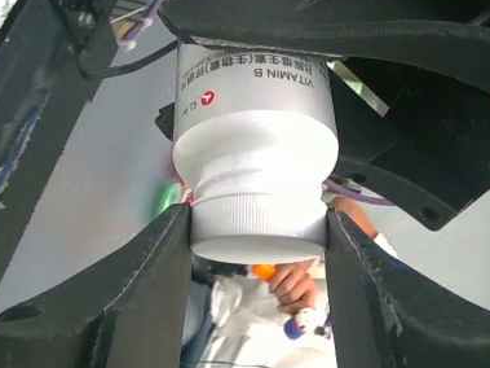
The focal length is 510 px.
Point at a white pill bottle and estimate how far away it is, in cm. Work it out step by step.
Location: (256, 143)
Edges: (250, 264), (260, 51)
Size in the image = sqrt((260 - 250)^2 + (264 - 51)^2) = 213 px
Real size: about 6.1 cm
Distance = focal length * real size / size in the image = 510 * 6.1 / 213 = 14.6 cm
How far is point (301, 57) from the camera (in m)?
0.15
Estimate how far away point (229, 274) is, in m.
1.10
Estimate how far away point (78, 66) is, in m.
0.40
